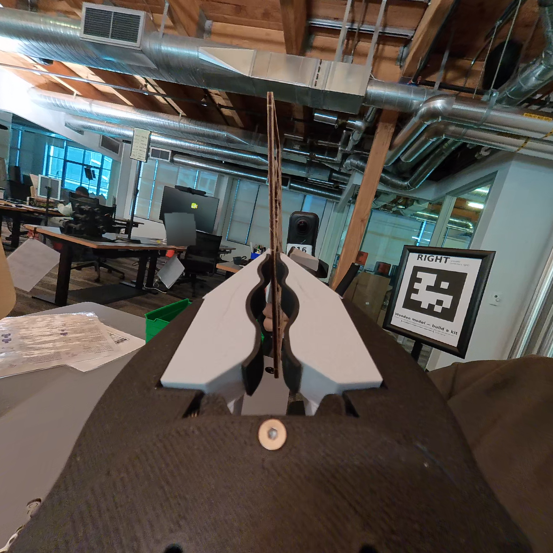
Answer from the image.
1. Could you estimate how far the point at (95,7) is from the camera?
89.3 in.
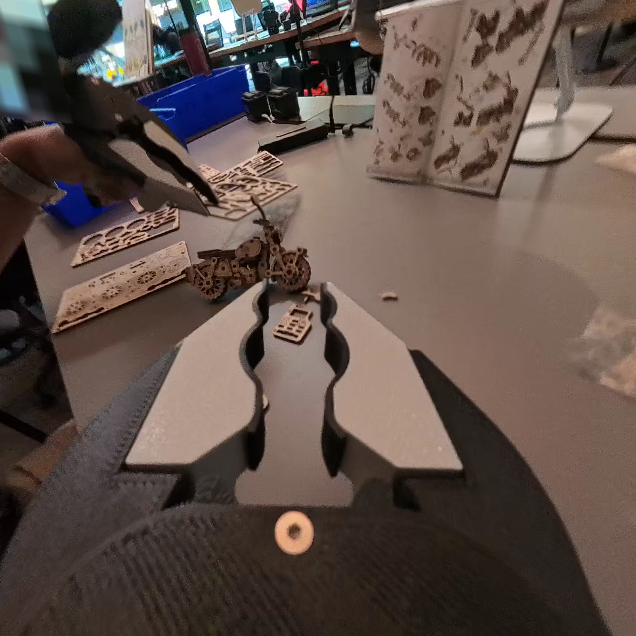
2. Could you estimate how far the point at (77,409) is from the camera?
10.0 in.
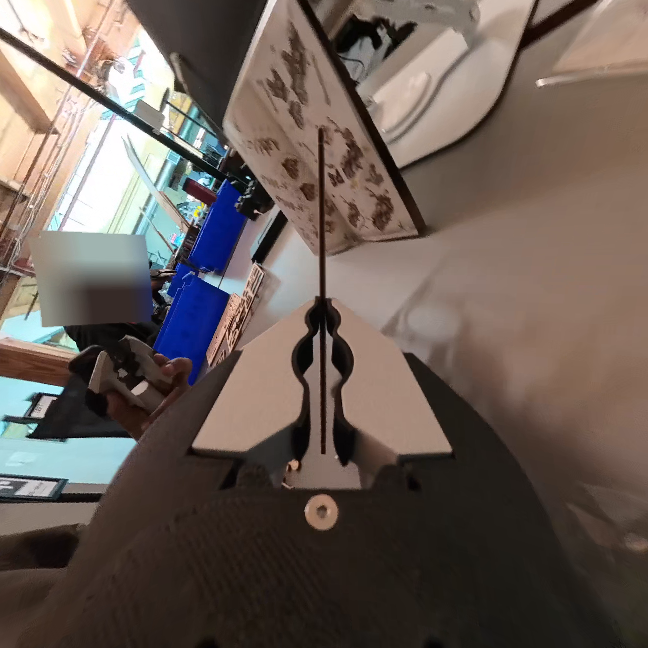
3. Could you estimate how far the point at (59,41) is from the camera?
166.1 in.
